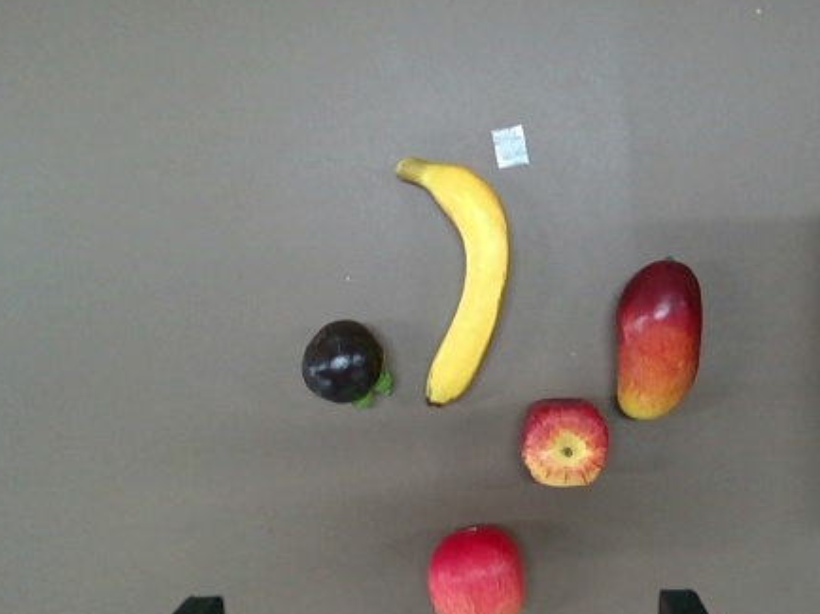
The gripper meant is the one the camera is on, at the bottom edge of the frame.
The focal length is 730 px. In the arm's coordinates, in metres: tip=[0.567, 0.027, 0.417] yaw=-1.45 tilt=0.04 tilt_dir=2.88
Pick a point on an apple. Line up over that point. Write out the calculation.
Apple: pixel (565, 433)
Spot straight below the gripper: (487, 350)
Error right in the picture ≈ 0.057 m
Error up in the picture ≈ -0.057 m
Picture right, in the arm's axes = (cos(yaw), sin(yaw)) = (cos(-1.45), sin(-1.45)) = (0.121, -0.993)
Picture up, in the arm's axes = (-sin(yaw), cos(yaw)) = (0.993, 0.121)
Move = error right × picture right + error up × picture up = 0.057 × (0.121, -0.993) + (-0.057) × (0.993, 0.121) = (-0.050, -0.063) m
New position = tip + move = (0.567, 0.027) + (-0.050, -0.063) = (0.517, -0.036) m
Length of the move = √((-0.050)² + (-0.063)²) = 0.080 m
Lined up already (within 0.02 m)? 0.080 ≥ 0.02, so no
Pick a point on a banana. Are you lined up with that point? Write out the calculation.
Banana: pixel (463, 197)
Spot straight below the gripper: (487, 350)
Error right in the picture ≈ -0.014 m
Error up in the picture ≈ 0.116 m
Picture right, in the arm's axes = (cos(yaw), sin(yaw)) = (cos(-1.45), sin(-1.45)) = (0.121, -0.993)
Picture up, in the arm's axes = (-sin(yaw), cos(yaw)) = (0.993, 0.121)
Move = error right × picture right + error up × picture up = -0.014 × (0.121, -0.993) + 0.116 × (0.993, 0.121) = (0.113, 0.028) m
New position = tip + move = (0.567, 0.027) + (0.113, 0.028) = (0.680, 0.055) m
Length of the move = √(0.113² + 0.028²) = 0.116 m
Lined up (within 0.02 m)? 0.116 ≥ 0.02, so no
